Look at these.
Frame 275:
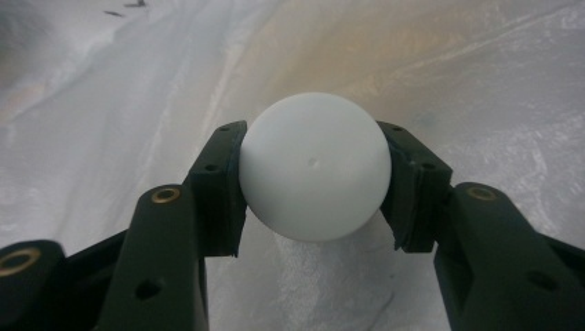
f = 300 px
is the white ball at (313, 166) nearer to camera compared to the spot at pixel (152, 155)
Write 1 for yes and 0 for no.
1
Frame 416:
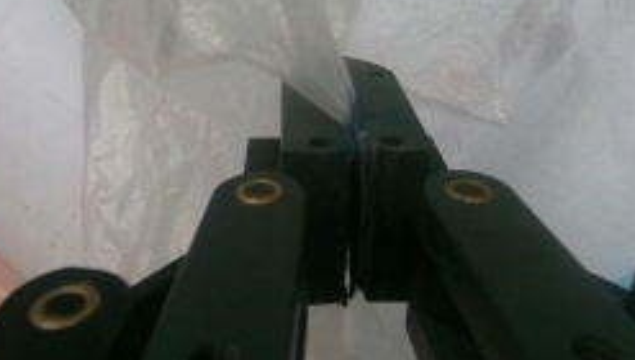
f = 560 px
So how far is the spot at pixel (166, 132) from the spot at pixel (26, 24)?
It comes to 0.082 meters.
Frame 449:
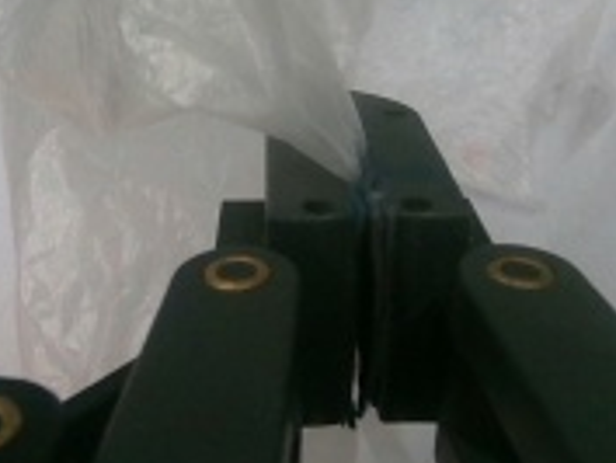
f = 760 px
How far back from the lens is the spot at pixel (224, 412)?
The camera is 0.061 meters from the spot at pixel (224, 412).
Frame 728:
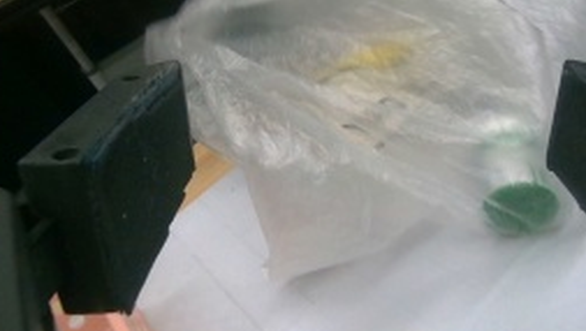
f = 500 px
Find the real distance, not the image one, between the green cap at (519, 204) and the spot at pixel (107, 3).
Estimated: 1.518 meters.
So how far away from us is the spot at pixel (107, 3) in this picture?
It's 1.516 meters away.
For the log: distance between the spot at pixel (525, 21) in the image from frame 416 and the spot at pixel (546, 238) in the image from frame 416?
About 0.093 meters apart.
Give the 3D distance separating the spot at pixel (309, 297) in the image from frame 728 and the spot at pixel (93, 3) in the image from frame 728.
I get 1.443 meters.
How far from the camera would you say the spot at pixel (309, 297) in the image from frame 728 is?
About 0.294 meters.
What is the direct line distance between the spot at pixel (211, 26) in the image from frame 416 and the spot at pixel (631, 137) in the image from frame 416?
Roughly 0.104 meters in a straight line.
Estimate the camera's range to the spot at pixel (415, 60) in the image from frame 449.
It's about 0.168 meters away.
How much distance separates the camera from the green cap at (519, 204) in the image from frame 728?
Its depth is about 0.249 meters.
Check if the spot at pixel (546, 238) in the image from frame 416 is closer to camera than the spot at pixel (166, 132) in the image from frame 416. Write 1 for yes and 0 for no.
1
